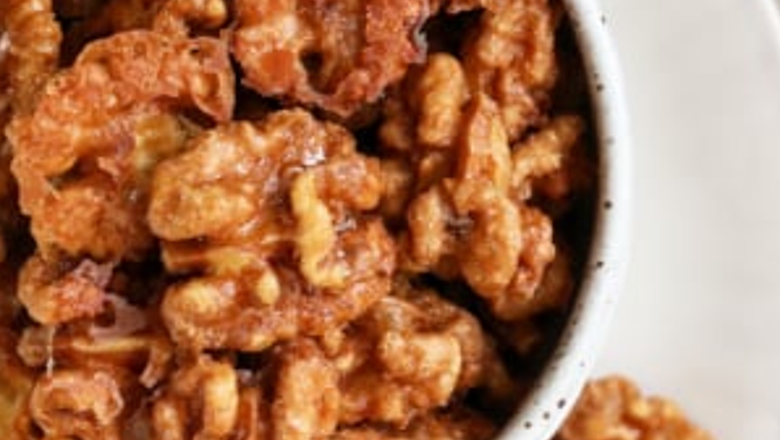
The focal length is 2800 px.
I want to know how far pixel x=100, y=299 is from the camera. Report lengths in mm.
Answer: I'd estimate 334 mm.
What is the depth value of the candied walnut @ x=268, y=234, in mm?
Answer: 334 mm from the camera.
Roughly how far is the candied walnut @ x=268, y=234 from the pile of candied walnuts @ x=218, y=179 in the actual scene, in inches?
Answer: Approximately 0.4 in.
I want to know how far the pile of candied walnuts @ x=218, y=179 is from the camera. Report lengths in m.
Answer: The depth is 0.327 m.
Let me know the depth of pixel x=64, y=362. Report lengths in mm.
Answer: Estimated at 333 mm.
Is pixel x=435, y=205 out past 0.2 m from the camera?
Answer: yes
